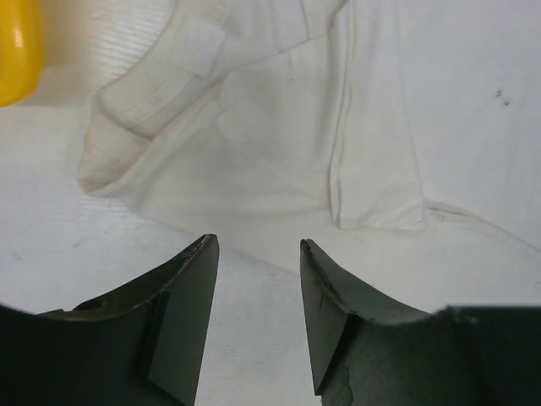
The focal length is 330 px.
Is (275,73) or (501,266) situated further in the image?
(501,266)

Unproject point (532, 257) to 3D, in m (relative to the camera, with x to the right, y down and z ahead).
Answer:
(0.282, 0.054, 0.351)

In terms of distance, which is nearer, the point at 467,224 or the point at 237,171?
the point at 237,171

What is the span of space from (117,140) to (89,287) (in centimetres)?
11.3

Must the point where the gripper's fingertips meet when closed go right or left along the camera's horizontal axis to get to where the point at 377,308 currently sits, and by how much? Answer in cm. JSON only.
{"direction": "right", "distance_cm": 2.9}

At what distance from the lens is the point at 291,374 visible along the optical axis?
32.6cm

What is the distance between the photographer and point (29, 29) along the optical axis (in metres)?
0.145

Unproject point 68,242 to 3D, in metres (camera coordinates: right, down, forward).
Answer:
(-0.141, 0.025, 0.233)

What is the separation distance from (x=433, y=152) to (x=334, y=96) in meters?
0.104

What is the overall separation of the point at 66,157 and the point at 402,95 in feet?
0.801

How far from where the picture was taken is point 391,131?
26.2 cm

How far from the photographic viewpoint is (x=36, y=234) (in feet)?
0.741

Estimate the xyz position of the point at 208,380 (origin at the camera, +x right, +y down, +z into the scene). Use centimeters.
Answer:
(-5.6, 16.0, 30.5)

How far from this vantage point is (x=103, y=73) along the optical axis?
20.3 centimetres

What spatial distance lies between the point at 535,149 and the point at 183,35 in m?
0.318

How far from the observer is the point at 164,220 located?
243 mm

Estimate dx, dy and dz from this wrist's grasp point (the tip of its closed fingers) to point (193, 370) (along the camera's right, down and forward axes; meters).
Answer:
(-0.020, 0.037, -0.041)

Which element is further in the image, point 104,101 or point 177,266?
point 104,101

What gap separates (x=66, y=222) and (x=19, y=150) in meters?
0.053

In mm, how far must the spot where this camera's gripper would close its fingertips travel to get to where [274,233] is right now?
119

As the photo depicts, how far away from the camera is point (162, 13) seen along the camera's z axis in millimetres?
200

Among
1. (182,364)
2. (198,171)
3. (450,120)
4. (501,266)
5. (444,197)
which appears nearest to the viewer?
(182,364)

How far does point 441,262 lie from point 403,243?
0.054 m

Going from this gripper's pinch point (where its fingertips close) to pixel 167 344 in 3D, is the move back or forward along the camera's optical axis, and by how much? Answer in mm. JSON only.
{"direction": "back", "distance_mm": 68}

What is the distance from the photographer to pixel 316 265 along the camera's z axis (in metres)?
0.106

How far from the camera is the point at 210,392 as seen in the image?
310 millimetres

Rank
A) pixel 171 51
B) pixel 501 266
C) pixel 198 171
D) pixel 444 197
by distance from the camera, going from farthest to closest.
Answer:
pixel 501 266
pixel 444 197
pixel 198 171
pixel 171 51
